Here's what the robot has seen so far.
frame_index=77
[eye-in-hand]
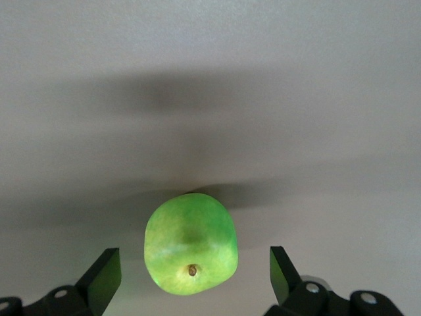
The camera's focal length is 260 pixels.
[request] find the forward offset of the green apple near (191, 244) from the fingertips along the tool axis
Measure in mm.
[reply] 20 mm
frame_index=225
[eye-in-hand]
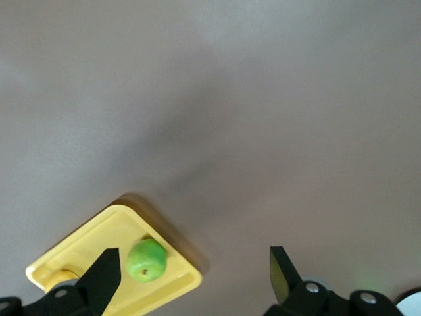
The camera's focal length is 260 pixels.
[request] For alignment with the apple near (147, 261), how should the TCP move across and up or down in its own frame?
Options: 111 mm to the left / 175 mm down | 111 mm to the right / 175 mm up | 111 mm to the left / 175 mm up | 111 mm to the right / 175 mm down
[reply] 111 mm to the left / 175 mm down
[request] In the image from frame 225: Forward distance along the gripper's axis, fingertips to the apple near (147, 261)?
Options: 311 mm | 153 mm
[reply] 311 mm
